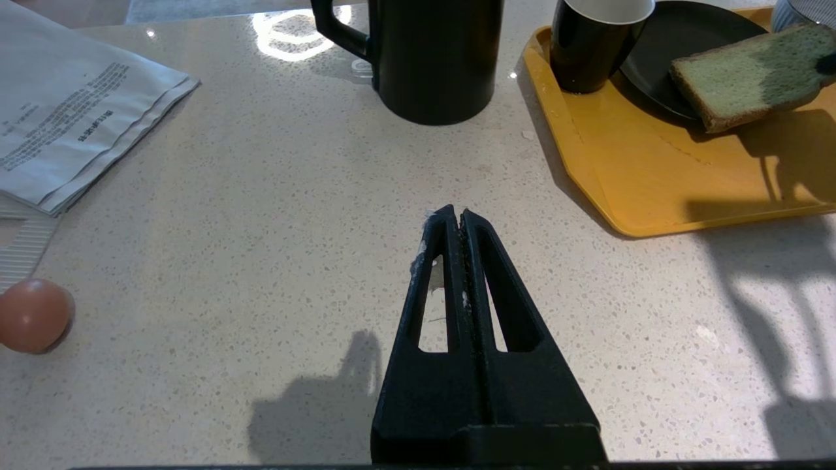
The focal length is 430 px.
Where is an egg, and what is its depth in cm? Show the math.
Pixel: (32, 315)
Edge pixels: (37, 279), (37, 354)
Span in pixels = 354 - 279 = 75 px
True span ≈ 5.8 cm
Distance = focal length × true span / span in pixels = 430 × 5.8 / 75 = 33.3 cm
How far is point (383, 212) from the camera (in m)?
0.406
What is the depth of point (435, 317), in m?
0.350
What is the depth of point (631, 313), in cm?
35.9
